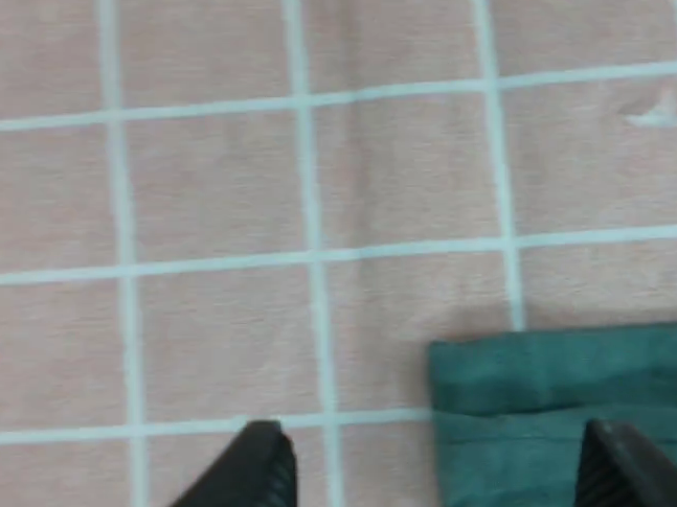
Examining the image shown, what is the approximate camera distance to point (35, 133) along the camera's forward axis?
24.1 cm

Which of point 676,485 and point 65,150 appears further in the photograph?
point 65,150

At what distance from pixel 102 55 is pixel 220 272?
6.3 cm

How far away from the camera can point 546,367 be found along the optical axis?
20.7 centimetres

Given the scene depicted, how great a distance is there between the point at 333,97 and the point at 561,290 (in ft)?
0.234

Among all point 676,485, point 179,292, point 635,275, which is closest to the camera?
point 676,485

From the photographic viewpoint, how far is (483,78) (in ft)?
0.728

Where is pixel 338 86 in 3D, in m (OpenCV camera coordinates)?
(0.000, -0.040, 0.228)

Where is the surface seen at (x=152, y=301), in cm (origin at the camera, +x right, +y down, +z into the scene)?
(-4.4, 1.2, 23.1)

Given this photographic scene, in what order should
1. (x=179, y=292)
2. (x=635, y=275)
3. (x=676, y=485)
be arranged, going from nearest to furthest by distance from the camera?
(x=676, y=485), (x=635, y=275), (x=179, y=292)

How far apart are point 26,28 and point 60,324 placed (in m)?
0.075

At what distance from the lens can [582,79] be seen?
0.217m

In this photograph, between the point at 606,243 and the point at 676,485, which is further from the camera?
the point at 606,243

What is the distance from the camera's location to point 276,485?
0.101m

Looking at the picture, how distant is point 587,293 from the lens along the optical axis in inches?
8.31

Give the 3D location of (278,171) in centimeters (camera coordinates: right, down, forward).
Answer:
(-1.4, -2.0, 22.9)

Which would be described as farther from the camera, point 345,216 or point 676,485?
point 345,216

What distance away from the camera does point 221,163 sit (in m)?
0.231

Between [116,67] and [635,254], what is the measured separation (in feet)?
0.438

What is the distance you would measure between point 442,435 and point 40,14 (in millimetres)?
144

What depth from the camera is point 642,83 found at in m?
0.215

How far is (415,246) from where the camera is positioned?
0.220 metres

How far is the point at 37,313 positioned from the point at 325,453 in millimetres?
78
